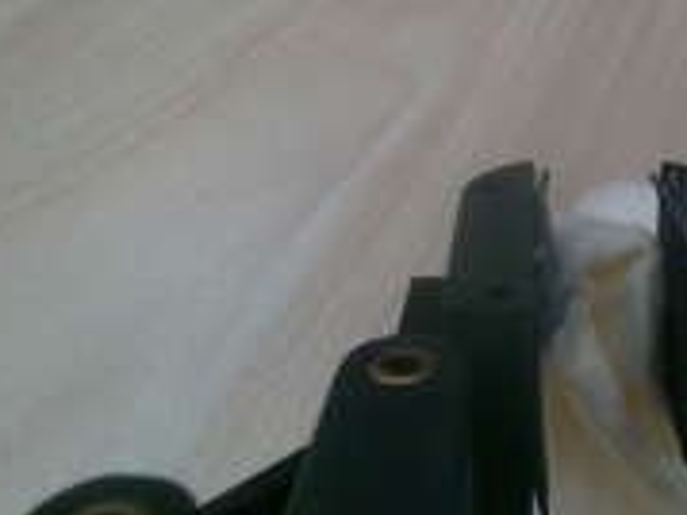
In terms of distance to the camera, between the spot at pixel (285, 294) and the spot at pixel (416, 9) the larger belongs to the spot at pixel (416, 9).
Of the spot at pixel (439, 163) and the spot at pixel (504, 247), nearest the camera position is the spot at pixel (504, 247).
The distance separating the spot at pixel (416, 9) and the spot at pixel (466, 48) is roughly 1.3 centimetres.
